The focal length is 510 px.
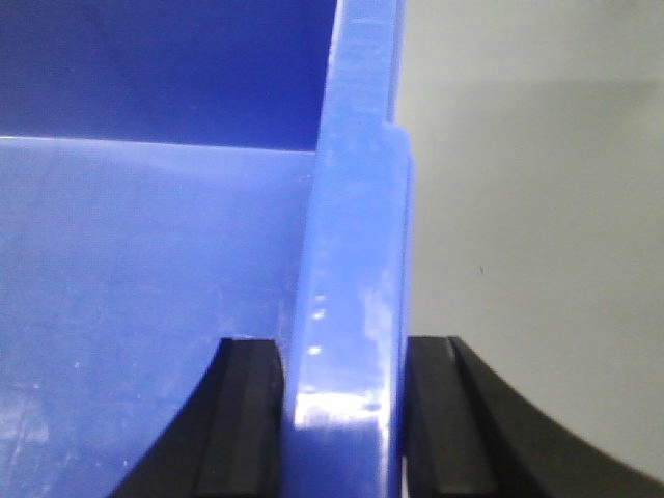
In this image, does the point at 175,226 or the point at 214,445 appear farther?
the point at 175,226

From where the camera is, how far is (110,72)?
0.250 m

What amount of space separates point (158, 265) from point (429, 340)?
0.208m

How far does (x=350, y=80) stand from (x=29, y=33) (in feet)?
0.725

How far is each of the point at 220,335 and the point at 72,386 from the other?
0.261 feet

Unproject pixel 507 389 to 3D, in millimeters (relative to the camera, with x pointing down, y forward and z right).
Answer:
(27, 91, 31)

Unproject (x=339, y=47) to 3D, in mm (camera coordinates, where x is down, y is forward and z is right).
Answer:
(-48, 131, 2)

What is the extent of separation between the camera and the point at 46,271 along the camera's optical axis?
0.300 metres

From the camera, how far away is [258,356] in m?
0.101

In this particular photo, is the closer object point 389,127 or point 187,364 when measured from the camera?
point 389,127

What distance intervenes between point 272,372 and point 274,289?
19.6 centimetres

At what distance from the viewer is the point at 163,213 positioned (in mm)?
303

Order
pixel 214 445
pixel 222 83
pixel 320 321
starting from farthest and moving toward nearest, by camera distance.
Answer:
pixel 222 83, pixel 320 321, pixel 214 445

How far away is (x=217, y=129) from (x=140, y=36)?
0.189 ft

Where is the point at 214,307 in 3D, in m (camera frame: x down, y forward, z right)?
(0.040, 0.285, -0.064)

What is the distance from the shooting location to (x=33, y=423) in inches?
10.46

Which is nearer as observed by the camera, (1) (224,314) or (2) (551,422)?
(2) (551,422)

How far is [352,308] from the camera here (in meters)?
0.101

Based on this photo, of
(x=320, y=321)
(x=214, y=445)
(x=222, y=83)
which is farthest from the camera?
(x=222, y=83)

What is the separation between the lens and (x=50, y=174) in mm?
338

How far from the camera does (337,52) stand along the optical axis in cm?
13.1

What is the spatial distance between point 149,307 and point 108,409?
2.25 inches

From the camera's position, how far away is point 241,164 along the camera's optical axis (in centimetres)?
33.2
